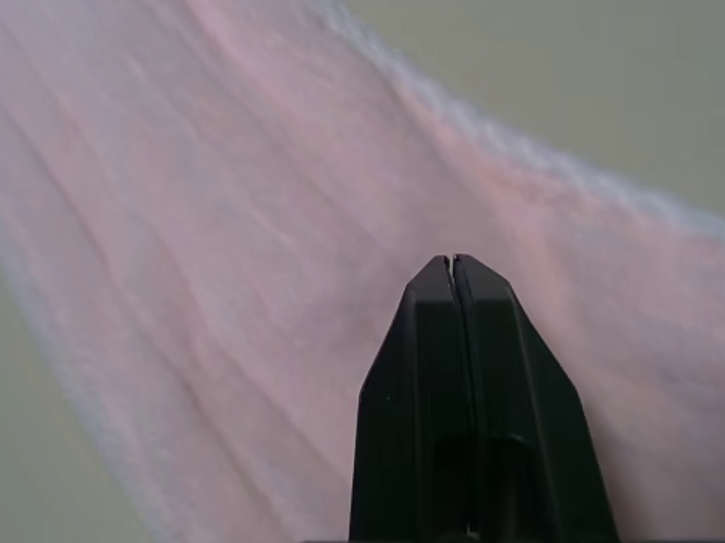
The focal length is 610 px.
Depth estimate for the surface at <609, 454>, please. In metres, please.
0.160 metres, roughly.
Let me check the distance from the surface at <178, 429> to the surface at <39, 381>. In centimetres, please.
That's roughly 4.0 centimetres.
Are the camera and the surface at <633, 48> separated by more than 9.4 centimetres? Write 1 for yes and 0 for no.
1
